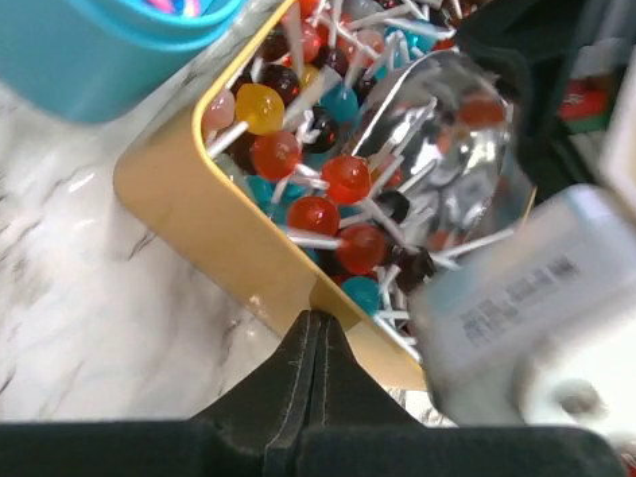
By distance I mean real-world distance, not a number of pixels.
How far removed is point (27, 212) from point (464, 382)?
11.6 centimetres

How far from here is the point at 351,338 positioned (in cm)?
15.1

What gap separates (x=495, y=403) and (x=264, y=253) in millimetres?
75

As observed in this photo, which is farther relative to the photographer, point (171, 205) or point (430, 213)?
point (430, 213)

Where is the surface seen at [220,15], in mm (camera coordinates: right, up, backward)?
(-21, 48, -116)

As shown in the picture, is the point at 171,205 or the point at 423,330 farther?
the point at 171,205

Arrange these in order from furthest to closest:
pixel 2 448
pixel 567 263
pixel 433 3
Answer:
pixel 433 3, pixel 567 263, pixel 2 448

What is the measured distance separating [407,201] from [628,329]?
109 mm

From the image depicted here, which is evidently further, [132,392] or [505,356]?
[132,392]

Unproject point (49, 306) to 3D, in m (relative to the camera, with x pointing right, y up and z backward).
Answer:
(-0.069, -0.018, -0.137)

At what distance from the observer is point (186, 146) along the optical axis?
0.119 metres

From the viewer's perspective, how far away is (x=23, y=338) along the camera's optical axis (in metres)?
0.132

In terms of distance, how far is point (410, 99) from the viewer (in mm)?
182

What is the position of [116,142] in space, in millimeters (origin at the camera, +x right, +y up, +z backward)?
(-57, 27, -154)

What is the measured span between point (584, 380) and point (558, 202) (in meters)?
0.027

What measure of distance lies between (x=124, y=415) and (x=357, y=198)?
91 mm

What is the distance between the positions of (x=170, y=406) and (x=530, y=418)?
0.360ft

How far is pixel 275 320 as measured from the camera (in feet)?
0.550

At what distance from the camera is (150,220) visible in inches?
5.95

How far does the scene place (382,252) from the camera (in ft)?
0.527

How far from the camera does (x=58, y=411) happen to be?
0.443ft

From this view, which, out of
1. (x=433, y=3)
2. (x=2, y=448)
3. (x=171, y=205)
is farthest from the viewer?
(x=433, y=3)

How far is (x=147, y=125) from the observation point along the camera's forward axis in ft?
0.524
